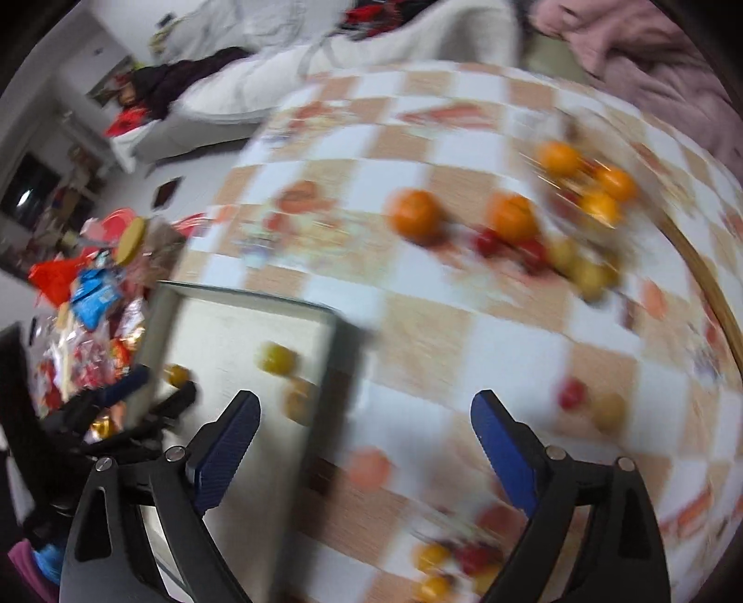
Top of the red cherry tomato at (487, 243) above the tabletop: 1.6 cm
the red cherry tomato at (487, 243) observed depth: 17.4 cm
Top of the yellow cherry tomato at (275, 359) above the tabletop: 2.3 cm
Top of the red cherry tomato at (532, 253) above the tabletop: 1.9 cm
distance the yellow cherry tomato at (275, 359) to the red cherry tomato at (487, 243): 16.3 cm
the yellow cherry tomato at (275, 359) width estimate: 2.6 cm
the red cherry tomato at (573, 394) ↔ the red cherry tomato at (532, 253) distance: 9.2 cm
